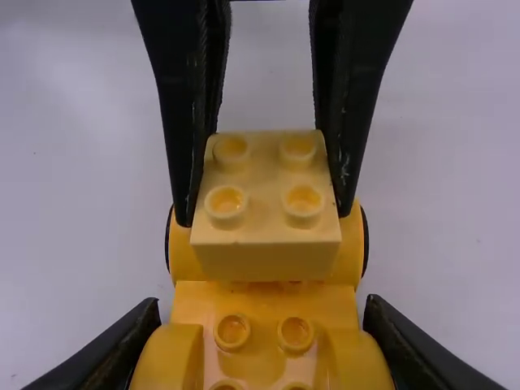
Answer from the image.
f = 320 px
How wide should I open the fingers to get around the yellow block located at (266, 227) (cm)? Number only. 3.2
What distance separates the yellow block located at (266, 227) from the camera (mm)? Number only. 71
